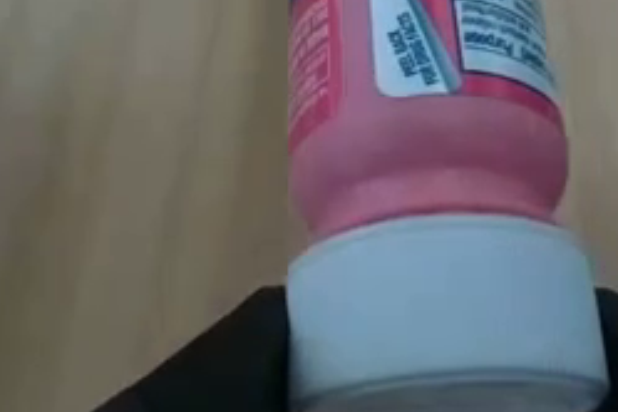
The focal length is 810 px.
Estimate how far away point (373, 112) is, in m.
0.097
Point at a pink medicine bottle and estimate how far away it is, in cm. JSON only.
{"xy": [447, 348], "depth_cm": 8.5}
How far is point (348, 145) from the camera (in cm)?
9.8
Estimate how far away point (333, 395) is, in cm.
8.8
